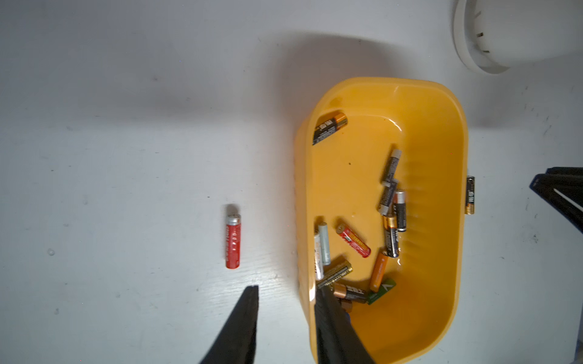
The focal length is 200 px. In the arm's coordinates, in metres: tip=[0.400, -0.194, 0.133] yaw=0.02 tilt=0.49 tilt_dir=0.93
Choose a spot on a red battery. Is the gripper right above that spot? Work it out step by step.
Red battery: at (233, 241)
Going straight down, the gripper lands at: (253, 221)
Gap right in the picture ≈ -0.020 m
Gap up in the picture ≈ -0.013 m
Picture right, in the arm's axes = (cos(yaw), sin(yaw)) = (cos(0.02), sin(0.02)) = (1.000, 0.020)
Picture up, in the arm's axes = (-sin(yaw), cos(yaw)) = (-0.020, 1.000)
Move = gap right × picture right + gap up × picture up = -0.020 × (1.000, 0.020) + (-0.013) × (-0.020, 1.000) = (-0.020, -0.013) m
Target = tip + move = (0.400, -0.194) + (-0.020, -0.013) = (0.380, -0.207) m
Distance to move = √((-0.020)² + (-0.013)²) = 0.024 m
Lined up (within 0.02 m)? 0.024 ≥ 0.02, so no
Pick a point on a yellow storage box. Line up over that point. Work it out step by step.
Yellow storage box: at (352, 177)
Going straight down, the gripper lands at: (253, 221)
Gap right in the picture ≈ 0.112 m
Gap up in the picture ≈ 0.039 m
Picture right, in the arm's axes = (cos(yaw), sin(yaw)) = (cos(0.02), sin(0.02)) = (1.000, 0.020)
Picture up, in the arm's axes = (-sin(yaw), cos(yaw)) = (-0.020, 1.000)
Move = gap right × picture right + gap up × picture up = 0.112 × (1.000, 0.020) + 0.039 × (-0.020, 1.000) = (0.111, 0.041) m
Target = tip + move = (0.400, -0.194) + (0.111, 0.041) = (0.511, -0.153) m
Distance to move = √(0.111² + 0.041²) = 0.118 m
Lined up to begin with (within 0.02 m)? 0.118 ≥ 0.02, so no
